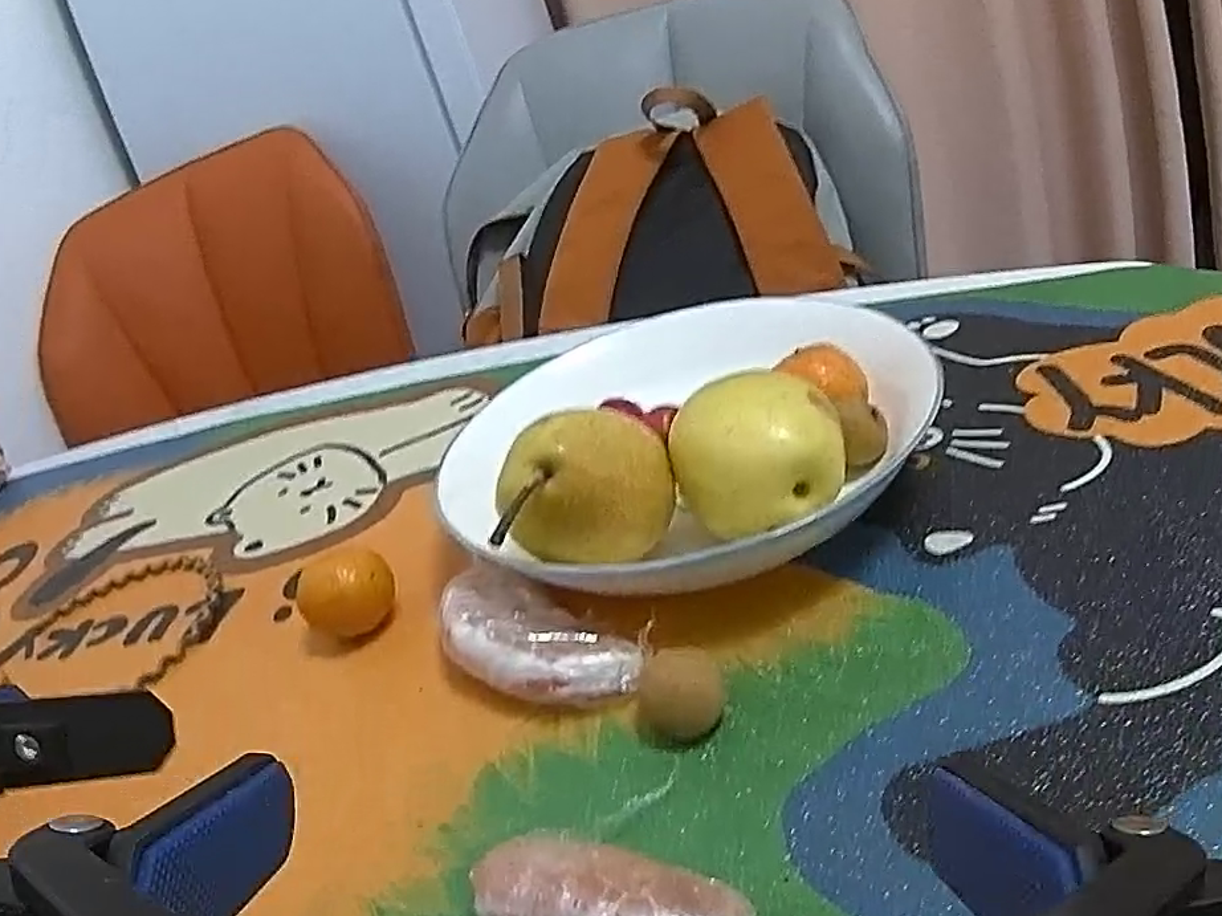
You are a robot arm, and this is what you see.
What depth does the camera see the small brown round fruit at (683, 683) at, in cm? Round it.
30 centimetres
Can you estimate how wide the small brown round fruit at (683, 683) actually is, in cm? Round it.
3 centimetres
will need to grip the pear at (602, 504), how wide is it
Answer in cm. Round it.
6 centimetres
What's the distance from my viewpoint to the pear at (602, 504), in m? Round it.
0.33 metres
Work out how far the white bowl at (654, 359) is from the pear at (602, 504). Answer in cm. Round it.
17 centimetres
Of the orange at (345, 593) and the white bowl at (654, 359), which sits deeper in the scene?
The white bowl
